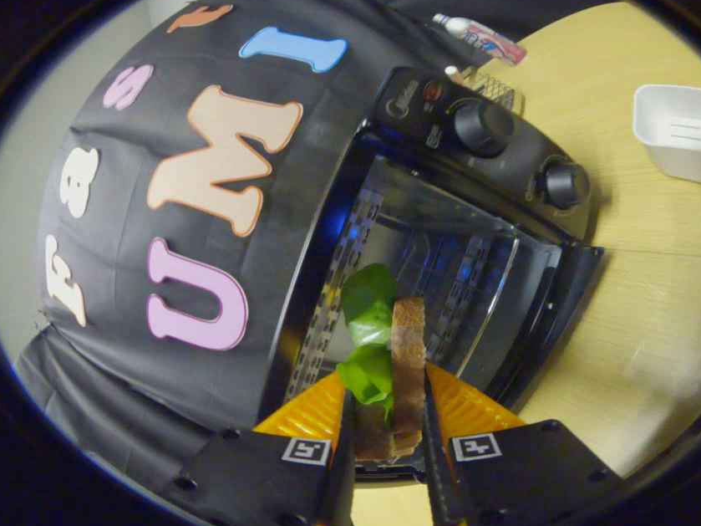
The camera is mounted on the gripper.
Q1. Okay, how far behind the sandwich located at 407,375 does the green leaf located at 368,316 sit, in cm?
A1. roughly 2.6 cm

Q2. the depth at pixel 180,168, in cm?
A2. roughly 52.0 cm

Q3. how far behind pixel 309,287, depth-wise, is pixel 178,324, in cm?
A3. roughly 49.1 cm

Q4. Guess how far pixel 354,375 is from the lens. [cm]
A4. roughly 10.6 cm

Q5. Need depth of pixel 359,327 from the camera. [cm]
A5. roughly 13.0 cm

Q6. pixel 234,165 or pixel 246,421 nearer to camera
A6. pixel 234,165

Q7. I need the actual distance from the sandwich located at 407,375 to the green leaf located at 368,316, not the on-screen one. [cm]
A7. roughly 3.8 cm

